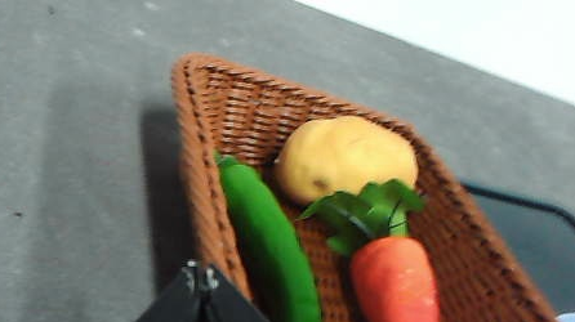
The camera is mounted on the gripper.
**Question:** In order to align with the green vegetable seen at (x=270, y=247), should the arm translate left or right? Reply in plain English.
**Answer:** Relative to the gripper, the green vegetable seen at (x=270, y=247) is on the right.

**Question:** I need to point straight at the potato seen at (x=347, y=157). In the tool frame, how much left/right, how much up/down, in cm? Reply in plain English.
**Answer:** In the gripper's own frame, pointing the fingers straight at the potato seen at (x=347, y=157) calls for a shift of 9 centimeters to the right and 5 centimeters down.

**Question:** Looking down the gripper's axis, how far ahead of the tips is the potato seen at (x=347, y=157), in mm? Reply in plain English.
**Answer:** The fingertips would come level with the potato seen at (x=347, y=157) after a forward move of 212 millimeters.

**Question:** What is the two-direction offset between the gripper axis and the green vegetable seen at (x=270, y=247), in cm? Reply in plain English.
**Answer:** To center the green vegetable seen at (x=270, y=247) on the tool axis, the gripper moves 3 centimeters to the right and 7 centimeters down.

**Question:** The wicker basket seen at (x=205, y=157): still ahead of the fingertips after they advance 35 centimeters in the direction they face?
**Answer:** no

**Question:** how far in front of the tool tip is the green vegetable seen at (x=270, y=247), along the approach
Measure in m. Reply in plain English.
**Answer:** Moving straight along its axis, the tool tip reaches the level of the green vegetable seen at (x=270, y=247) after 0.14 meters.

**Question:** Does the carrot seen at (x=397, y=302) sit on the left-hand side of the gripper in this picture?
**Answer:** no

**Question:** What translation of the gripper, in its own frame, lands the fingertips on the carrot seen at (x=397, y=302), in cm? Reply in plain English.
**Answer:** The TCP reaches the carrot seen at (x=397, y=302) after a tool-frame translation of 10 centimeters to the right, 9 centimeters down and 13 centimeters forward.

